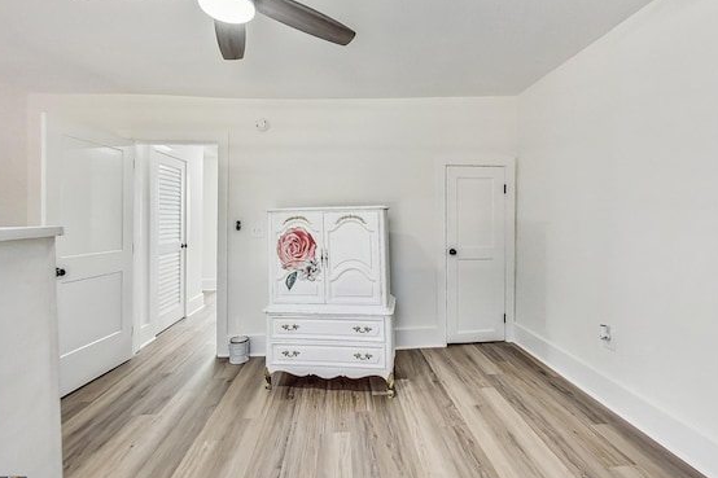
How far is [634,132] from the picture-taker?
6.25ft

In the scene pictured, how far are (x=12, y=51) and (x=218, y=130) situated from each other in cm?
133

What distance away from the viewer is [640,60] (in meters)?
1.83

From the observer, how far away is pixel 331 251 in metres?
2.36

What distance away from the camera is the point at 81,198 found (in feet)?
7.84

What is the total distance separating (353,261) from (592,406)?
1.82m

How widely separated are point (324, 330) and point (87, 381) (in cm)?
185

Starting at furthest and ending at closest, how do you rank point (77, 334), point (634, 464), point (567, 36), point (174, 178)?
point (174, 178)
point (77, 334)
point (567, 36)
point (634, 464)

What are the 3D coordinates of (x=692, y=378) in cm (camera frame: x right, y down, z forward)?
(166, 69, 166)

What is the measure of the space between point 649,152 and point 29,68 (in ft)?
13.7

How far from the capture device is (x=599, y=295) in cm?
221

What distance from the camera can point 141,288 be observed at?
10.4ft

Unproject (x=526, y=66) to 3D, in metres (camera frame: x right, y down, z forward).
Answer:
(1.27, -1.31, 2.44)

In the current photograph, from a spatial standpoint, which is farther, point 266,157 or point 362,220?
point 266,157

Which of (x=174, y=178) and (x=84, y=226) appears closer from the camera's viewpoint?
(x=84, y=226)

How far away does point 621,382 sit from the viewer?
6.75ft

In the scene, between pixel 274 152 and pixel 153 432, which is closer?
pixel 153 432

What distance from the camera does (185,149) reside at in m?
3.84

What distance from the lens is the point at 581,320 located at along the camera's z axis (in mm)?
2373

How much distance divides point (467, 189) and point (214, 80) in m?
2.38

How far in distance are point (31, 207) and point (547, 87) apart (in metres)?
4.45

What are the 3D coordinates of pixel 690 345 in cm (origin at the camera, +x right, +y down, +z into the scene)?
(166, 53, 167)

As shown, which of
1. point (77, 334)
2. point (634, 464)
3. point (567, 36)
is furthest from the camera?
point (77, 334)
